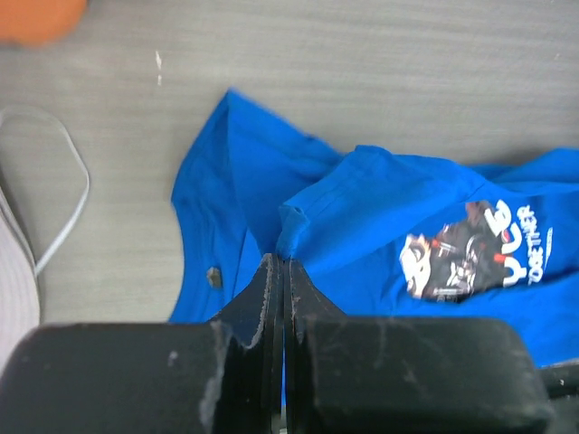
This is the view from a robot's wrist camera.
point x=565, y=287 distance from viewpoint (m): 0.416
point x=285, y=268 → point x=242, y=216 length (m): 0.208
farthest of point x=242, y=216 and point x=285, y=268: point x=242, y=216
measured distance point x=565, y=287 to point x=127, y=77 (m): 0.523
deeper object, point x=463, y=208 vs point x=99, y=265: point x=463, y=208
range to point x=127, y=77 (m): 0.308
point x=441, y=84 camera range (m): 0.375
